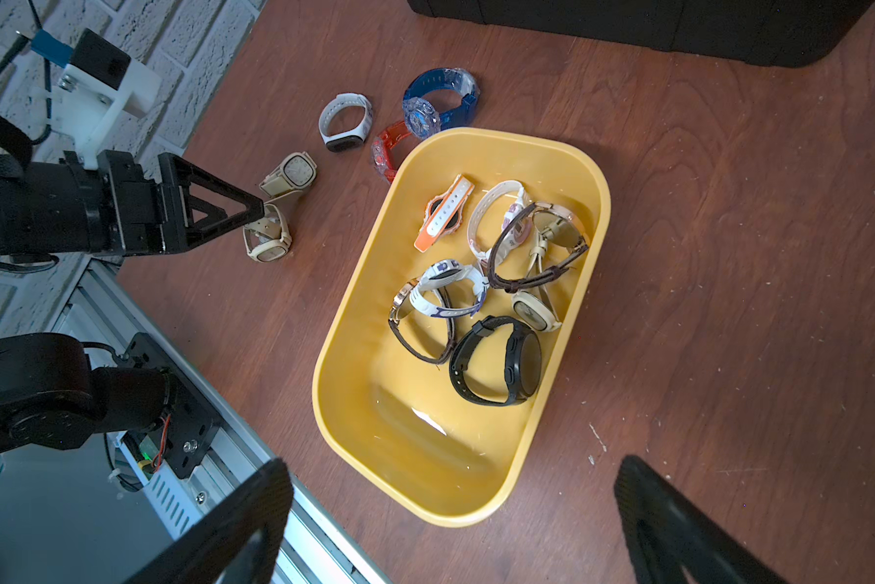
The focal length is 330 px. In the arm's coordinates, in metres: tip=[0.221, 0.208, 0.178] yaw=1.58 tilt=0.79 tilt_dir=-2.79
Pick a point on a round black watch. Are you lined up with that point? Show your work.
Round black watch: pixel (525, 357)
Going straight down, the gripper lands at: (519, 433)
Gap right in the picture ≈ 0.001 m
Gap up in the picture ≈ 0.044 m
Picture right, in the arm's axes = (cos(yaw), sin(yaw)) = (cos(1.58), sin(1.58)) = (-0.009, 1.000)
Picture up, in the arm's axes = (-sin(yaw), cos(yaw)) = (-1.000, -0.009)
Move = gap right × picture right + gap up × picture up = 0.001 × (-0.009, 1.000) + 0.044 × (-1.000, -0.009) = (-0.044, 0.001) m
Target = tip + move = (0.221, 0.208) + (-0.044, 0.001) = (0.177, 0.209) m
Length of the move = √((-0.044)² + 0.001²) = 0.044 m
Lined up (within 0.02 m)? 0.044 ≥ 0.02, so no
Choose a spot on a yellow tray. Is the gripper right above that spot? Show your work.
Yellow tray: pixel (437, 449)
Going straight down, the gripper lands at: (519, 433)
Gap right in the picture ≈ -0.076 m
Gap up in the picture ≈ -0.020 m
Picture right, in the arm's axes = (cos(yaw), sin(yaw)) = (cos(1.58), sin(1.58)) = (-0.009, 1.000)
Picture up, in the arm's axes = (-sin(yaw), cos(yaw)) = (-1.000, -0.009)
Move = gap right × picture right + gap up × picture up = -0.076 × (-0.009, 1.000) + (-0.020) × (-1.000, -0.009) = (0.021, -0.076) m
Target = tip + move = (0.221, 0.208) + (0.021, -0.076) = (0.242, 0.132) m
Length of the move = √(0.021² + (-0.076)²) = 0.079 m
Lined up (within 0.02 m)? 0.079 ≥ 0.02, so no
